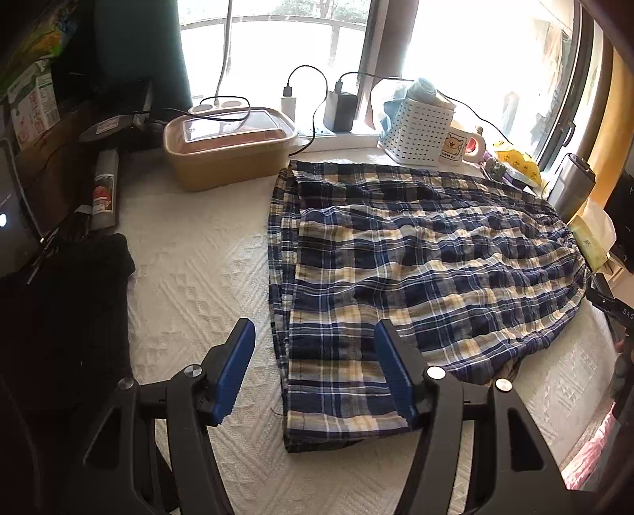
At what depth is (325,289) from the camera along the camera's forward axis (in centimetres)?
19.3

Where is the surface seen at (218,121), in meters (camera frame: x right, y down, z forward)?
(-0.122, -0.179, 0.255)

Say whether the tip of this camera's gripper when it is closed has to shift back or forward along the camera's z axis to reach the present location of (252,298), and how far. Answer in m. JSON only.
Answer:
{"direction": "forward", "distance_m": 0.057}

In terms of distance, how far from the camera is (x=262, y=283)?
0.197 metres

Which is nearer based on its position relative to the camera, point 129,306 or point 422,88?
point 129,306

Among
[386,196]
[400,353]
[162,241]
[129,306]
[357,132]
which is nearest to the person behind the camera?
[400,353]

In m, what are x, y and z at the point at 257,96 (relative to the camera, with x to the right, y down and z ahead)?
(-0.100, -0.294, 0.351)

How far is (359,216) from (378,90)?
273 mm

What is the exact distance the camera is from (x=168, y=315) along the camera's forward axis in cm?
16.5

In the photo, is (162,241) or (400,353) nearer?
(400,353)

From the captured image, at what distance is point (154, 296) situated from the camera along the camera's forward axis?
0.565ft

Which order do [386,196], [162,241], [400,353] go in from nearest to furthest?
[400,353] < [162,241] < [386,196]

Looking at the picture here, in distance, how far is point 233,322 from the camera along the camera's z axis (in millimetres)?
172

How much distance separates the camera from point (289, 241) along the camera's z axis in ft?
0.711

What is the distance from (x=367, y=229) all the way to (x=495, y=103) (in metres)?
0.657

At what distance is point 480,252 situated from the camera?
0.726 ft

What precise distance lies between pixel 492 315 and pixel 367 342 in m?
0.114

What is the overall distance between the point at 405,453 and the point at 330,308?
12.5 cm

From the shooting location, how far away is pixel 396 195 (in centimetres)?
27.3

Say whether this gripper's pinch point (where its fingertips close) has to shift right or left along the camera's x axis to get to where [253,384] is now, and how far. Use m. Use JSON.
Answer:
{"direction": "left", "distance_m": 0.040}

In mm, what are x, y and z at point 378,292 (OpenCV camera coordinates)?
(51, 24, 187)

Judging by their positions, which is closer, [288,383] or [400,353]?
[400,353]

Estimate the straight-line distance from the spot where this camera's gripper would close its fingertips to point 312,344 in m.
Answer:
0.029

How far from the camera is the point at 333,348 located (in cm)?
15.4

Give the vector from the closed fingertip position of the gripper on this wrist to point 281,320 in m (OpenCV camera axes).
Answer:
(-0.024, 0.008, 0.042)

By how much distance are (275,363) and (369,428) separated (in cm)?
7.9

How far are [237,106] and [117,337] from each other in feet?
1.075
